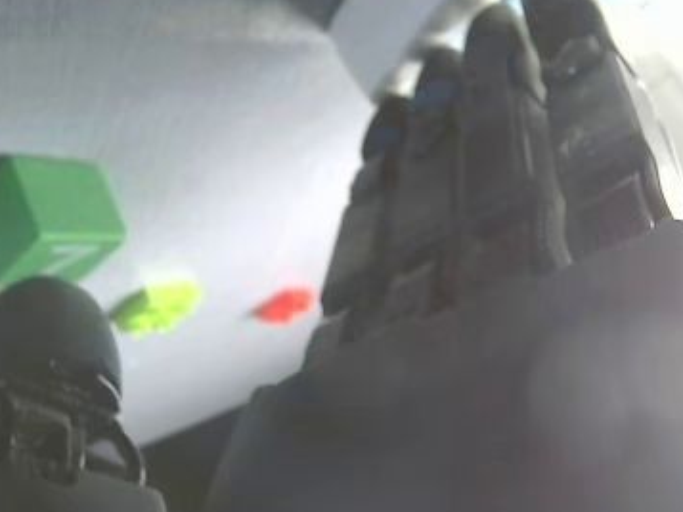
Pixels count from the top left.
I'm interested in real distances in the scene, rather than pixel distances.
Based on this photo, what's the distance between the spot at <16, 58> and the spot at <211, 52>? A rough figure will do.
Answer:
50 millimeters
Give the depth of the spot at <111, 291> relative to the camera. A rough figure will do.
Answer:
293 millimeters
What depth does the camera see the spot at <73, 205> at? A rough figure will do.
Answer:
184 millimeters
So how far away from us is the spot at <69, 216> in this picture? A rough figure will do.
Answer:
181 millimeters
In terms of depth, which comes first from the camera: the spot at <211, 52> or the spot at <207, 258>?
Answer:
The spot at <211, 52>
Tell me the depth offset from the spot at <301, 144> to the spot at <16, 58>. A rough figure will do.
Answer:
-103 millimeters
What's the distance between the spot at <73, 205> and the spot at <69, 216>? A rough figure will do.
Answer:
5 millimeters
